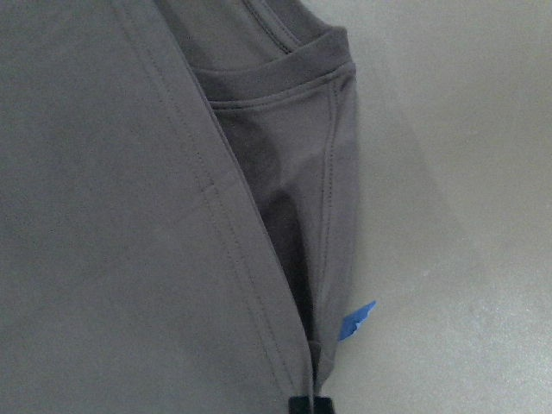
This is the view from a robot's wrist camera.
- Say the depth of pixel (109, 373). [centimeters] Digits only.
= 21.5
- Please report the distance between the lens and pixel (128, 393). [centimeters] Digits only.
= 21.3
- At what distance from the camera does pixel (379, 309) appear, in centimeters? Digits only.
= 21.1
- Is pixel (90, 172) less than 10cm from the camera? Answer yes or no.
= No
